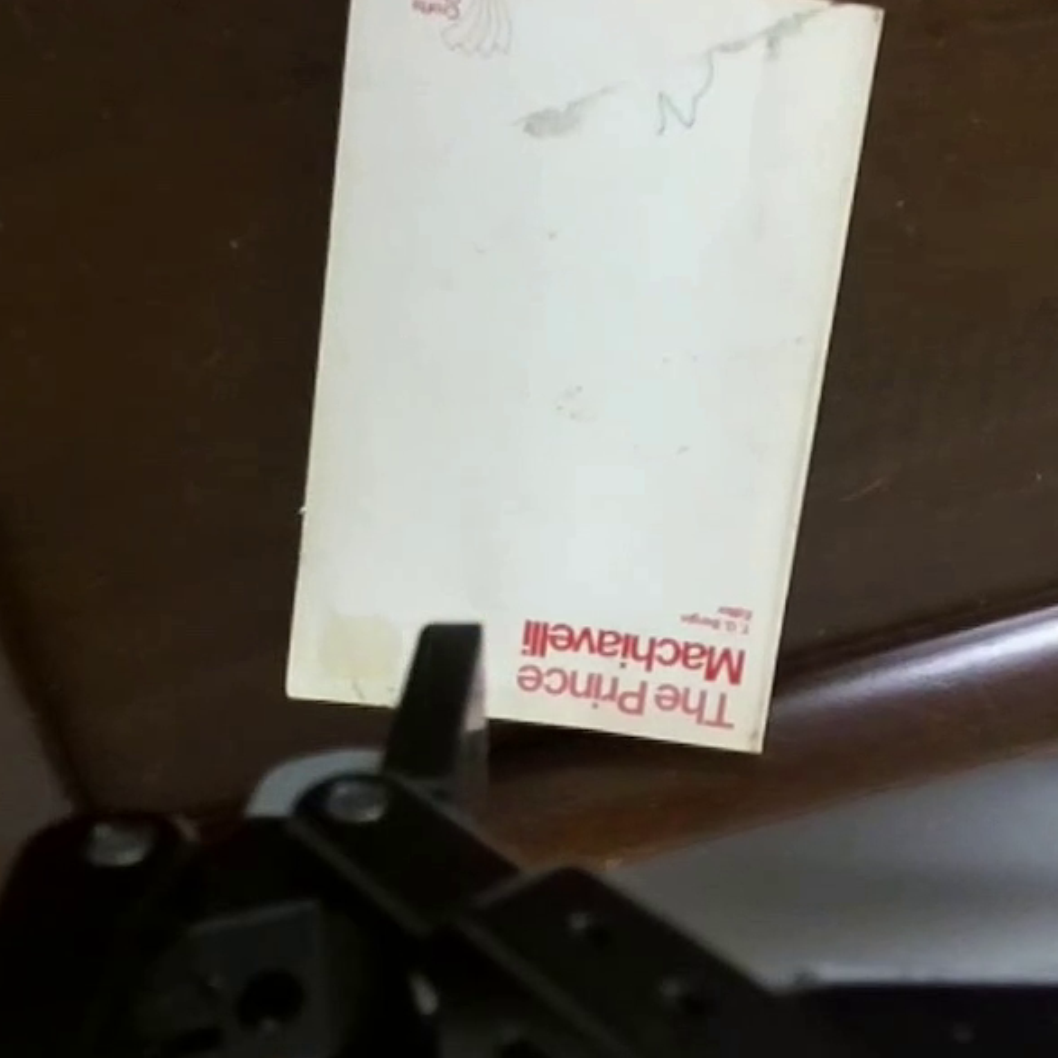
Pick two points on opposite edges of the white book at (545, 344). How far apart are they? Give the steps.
True size ≈ 12.6 cm
Endpoints: (323, 309), (819, 389)
Size in the image = √((819 - 323)² + (389 - 309)²) = 502 px
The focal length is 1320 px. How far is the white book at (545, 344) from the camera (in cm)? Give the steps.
Distance = focal length × true size / size in the image = 1320 × 12.6 / 502 = 33.1 cm
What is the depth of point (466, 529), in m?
0.339
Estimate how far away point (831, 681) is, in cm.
36.7
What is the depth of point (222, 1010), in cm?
11.2
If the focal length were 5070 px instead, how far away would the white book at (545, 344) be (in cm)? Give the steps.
Distance = focal length × true size / size in the image = 5070 × 12.6 / 502 = 127.3 cm
